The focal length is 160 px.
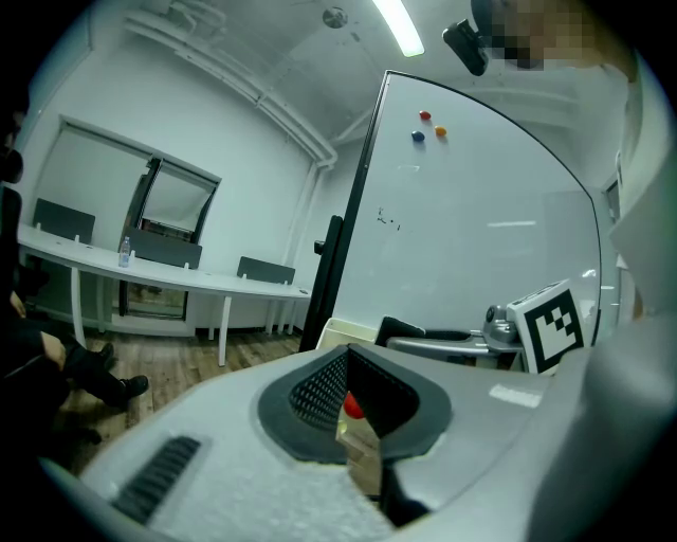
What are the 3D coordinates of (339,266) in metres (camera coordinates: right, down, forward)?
(-0.004, -0.005, 0.262)

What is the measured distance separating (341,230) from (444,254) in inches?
7.27

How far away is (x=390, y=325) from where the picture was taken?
16.8cm

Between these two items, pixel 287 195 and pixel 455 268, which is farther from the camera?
pixel 287 195

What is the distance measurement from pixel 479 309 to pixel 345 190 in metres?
2.337

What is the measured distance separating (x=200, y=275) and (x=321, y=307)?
1.564 metres

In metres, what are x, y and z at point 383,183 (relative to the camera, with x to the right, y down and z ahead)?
(0.077, -0.157, 0.269)

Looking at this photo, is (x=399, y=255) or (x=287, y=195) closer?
(x=399, y=255)

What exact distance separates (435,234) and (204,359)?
192.0cm

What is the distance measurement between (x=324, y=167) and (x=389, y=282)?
2.720 metres

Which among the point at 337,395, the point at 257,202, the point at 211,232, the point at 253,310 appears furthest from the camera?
the point at 253,310

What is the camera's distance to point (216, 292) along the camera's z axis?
3.463 feet

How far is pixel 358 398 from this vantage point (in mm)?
89

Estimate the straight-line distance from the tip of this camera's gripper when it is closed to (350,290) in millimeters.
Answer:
151

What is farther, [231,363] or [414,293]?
[231,363]

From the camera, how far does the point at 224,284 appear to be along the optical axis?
4.049 feet

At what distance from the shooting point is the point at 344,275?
26.3cm

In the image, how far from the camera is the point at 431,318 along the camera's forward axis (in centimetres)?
24.3

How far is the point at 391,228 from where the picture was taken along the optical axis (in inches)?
10.29

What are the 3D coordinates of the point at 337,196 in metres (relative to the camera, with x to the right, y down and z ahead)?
(-0.055, -1.079, 2.249)

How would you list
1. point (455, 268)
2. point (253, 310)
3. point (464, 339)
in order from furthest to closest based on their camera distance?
point (253, 310)
point (455, 268)
point (464, 339)

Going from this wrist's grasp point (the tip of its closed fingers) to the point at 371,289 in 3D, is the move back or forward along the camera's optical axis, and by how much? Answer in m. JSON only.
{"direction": "forward", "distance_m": 0.147}

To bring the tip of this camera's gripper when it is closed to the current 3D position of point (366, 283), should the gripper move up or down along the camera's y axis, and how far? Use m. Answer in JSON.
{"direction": "up", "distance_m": 0.030}

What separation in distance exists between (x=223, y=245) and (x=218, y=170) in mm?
844

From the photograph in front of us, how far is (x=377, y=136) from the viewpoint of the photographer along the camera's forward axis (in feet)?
0.909

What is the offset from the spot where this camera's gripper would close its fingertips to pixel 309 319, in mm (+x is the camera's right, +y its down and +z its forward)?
(-61, 29, 144)

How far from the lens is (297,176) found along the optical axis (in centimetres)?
214.3
